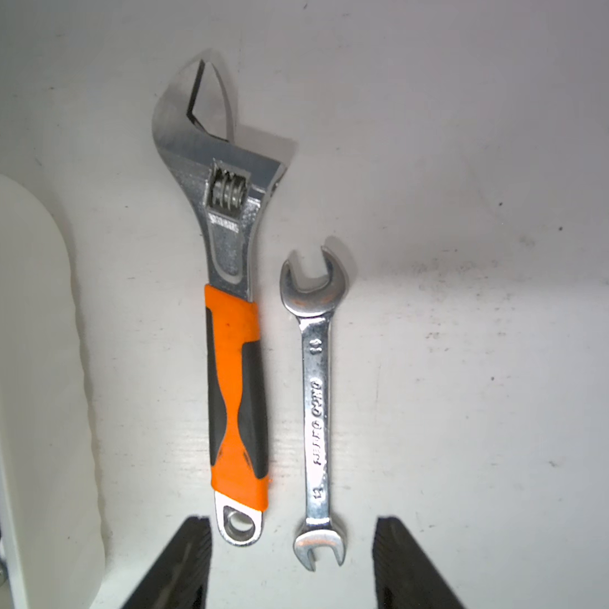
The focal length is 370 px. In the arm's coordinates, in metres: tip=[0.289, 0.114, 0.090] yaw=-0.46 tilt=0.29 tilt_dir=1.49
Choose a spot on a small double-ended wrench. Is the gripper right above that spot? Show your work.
Small double-ended wrench: at (316, 398)
Spot straight below the gripper: (304, 406)
Gap right in the picture ≈ 0.006 m
Gap up in the picture ≈ 0.003 m
Picture right, in the arm's axes = (cos(yaw), sin(yaw)) = (cos(-0.46), sin(-0.46)) = (0.896, -0.444)
Picture up, in the arm's axes = (-sin(yaw), cos(yaw)) = (0.444, 0.896)
Move = gap right × picture right + gap up × picture up = 0.006 × (0.896, -0.444) + 0.003 × (0.444, 0.896) = (0.007, 0.000) m
Target = tip + move = (0.289, 0.114) + (0.007, 0.000) = (0.296, 0.114) m
Distance to move = √(0.007² + 0.000²) = 0.007 m
Lined up (within 0.02 m)? 0.007 < 0.02, so yes
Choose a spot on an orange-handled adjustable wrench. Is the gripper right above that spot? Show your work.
Orange-handled adjustable wrench: at (233, 369)
Spot straight below the gripper: (304, 406)
Gap right in the picture ≈ -0.030 m
Gap up in the picture ≈ 0.018 m
Picture right, in the arm's axes = (cos(yaw), sin(yaw)) = (cos(-0.46), sin(-0.46)) = (0.896, -0.444)
Picture up, in the arm's axes = (-sin(yaw), cos(yaw)) = (0.444, 0.896)
Move = gap right × picture right + gap up × picture up = -0.030 × (0.896, -0.444) + 0.018 × (0.444, 0.896) = (-0.019, 0.029) m
Target = tip + move = (0.289, 0.114) + (-0.019, 0.029) = (0.270, 0.143) m
Distance to move = √((-0.019)² + 0.029²) = 0.035 m
Lined up (within 0.02 m)? 0.035 ≥ 0.02, so no
